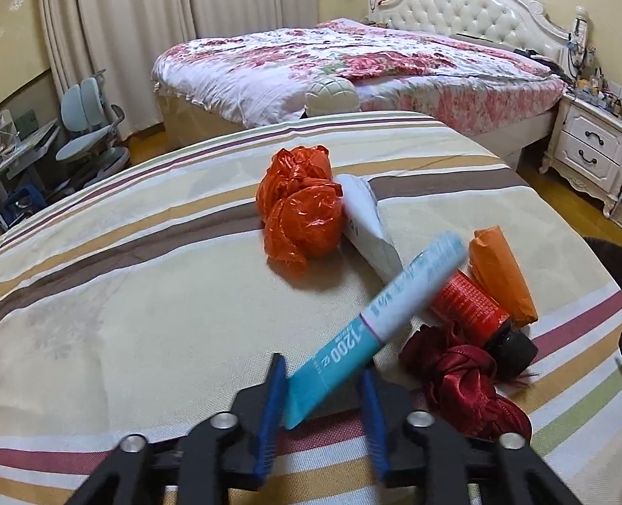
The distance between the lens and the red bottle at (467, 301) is twelve centimetres.
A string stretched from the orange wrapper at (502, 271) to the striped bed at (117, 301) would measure twenty-one centimetres.
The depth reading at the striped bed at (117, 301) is sixteen centimetres.
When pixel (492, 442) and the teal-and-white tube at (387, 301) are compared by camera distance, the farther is the teal-and-white tube at (387, 301).
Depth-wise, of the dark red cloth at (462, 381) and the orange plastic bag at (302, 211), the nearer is the dark red cloth.
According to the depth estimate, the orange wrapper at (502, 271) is twelve centimetres from the camera.
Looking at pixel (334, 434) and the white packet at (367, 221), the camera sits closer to pixel (334, 434).
